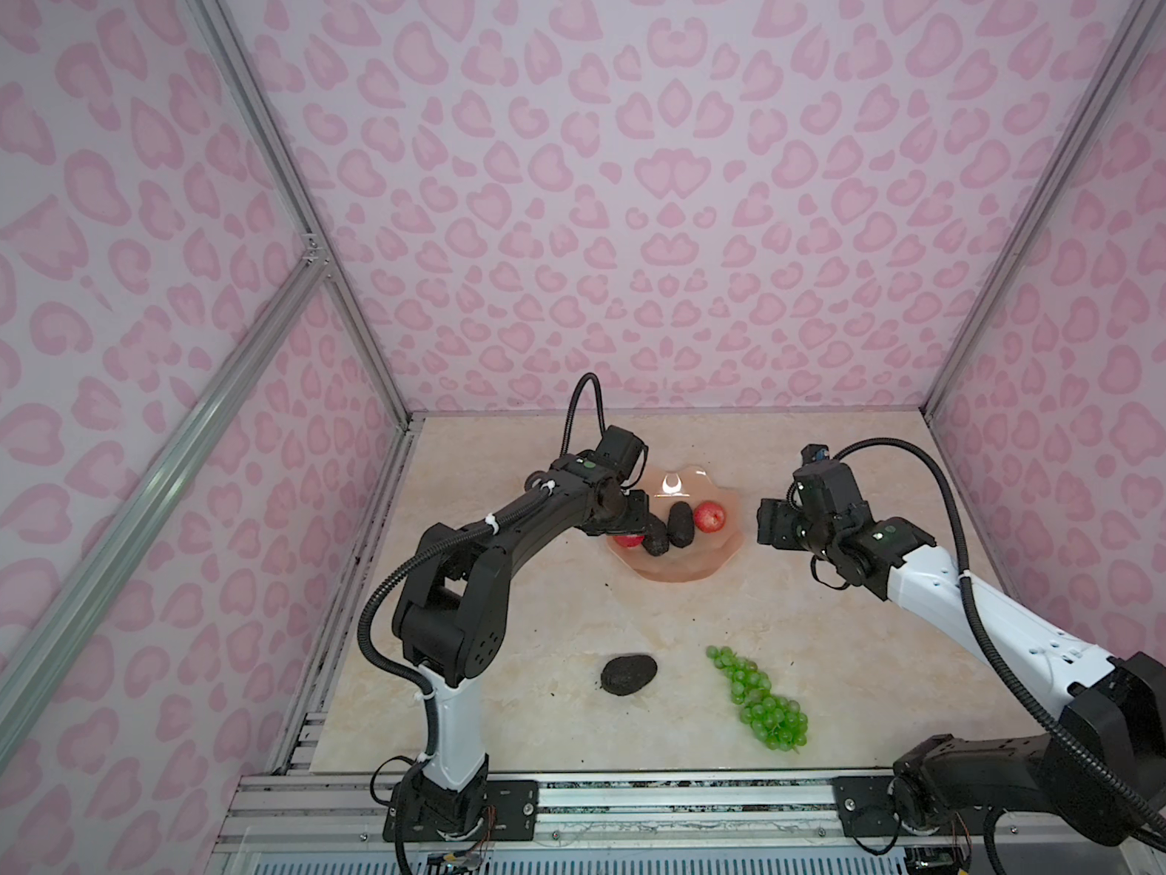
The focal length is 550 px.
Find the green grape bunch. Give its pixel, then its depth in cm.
(780, 722), 78.6 cm
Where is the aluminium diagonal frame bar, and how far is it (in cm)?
(81, 599), 52.8 cm
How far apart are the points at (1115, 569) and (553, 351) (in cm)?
101.6
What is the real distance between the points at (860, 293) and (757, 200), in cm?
28.4
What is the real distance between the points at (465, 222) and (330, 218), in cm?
22.3
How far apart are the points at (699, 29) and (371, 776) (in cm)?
109.8
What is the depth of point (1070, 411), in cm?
88.1
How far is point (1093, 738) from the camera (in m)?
0.399
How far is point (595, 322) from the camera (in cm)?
109.8
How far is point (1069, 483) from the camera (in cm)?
89.2
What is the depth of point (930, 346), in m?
1.144
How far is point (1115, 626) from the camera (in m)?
0.816
